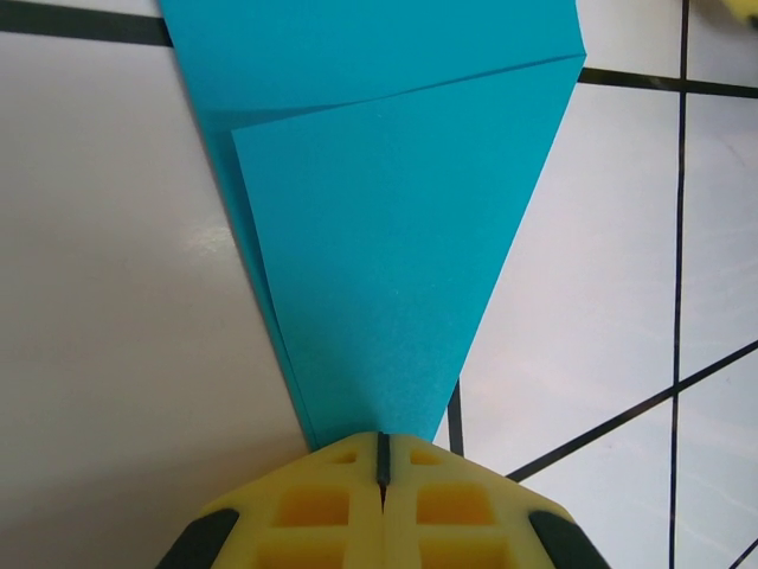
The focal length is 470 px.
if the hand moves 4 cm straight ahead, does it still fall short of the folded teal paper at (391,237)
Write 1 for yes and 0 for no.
0
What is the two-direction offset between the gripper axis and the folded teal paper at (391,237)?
right 0.1 cm and up 4.0 cm
